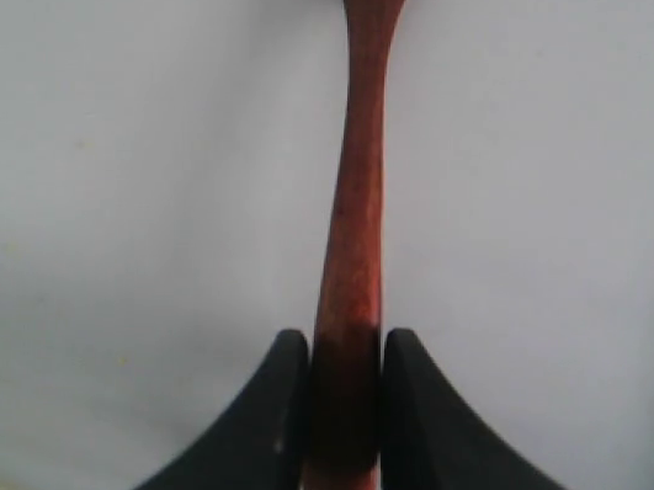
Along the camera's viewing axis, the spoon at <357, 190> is 11.2 cm out.
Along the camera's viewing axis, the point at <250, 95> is 15.1 cm out.
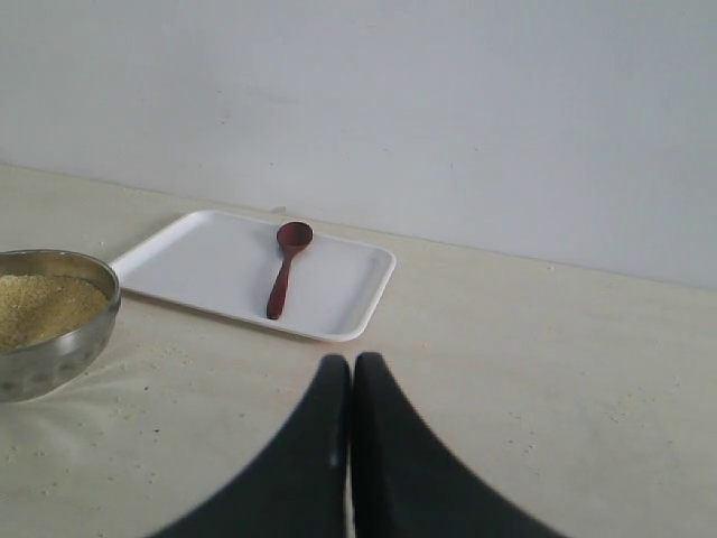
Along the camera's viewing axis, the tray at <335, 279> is 58.9 cm out.
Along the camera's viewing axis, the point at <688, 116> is 57.5 cm out.
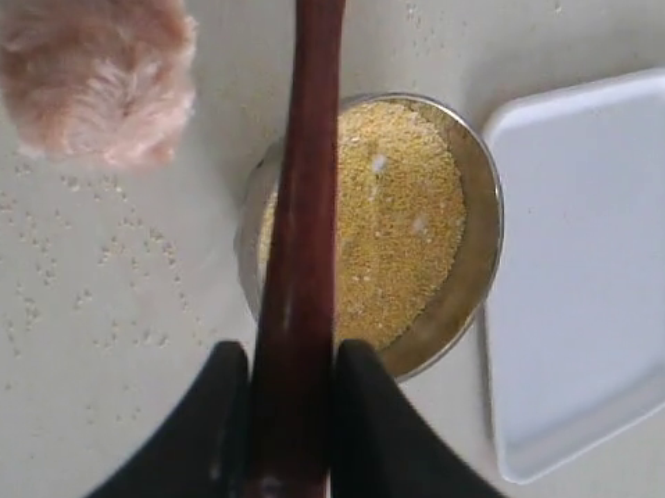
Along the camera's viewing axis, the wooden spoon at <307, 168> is 11.2 cm out.
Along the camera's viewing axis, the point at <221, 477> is 7.8 cm out.
